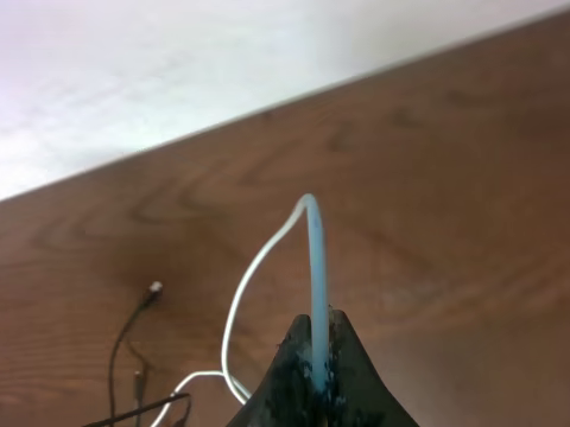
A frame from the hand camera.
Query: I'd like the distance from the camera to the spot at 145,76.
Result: 49.3 cm
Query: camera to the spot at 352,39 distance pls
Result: 47.5 cm
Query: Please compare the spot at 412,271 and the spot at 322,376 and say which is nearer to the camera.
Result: the spot at 322,376
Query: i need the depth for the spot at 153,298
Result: 57.0 cm
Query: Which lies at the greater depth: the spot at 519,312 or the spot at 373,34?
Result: the spot at 373,34
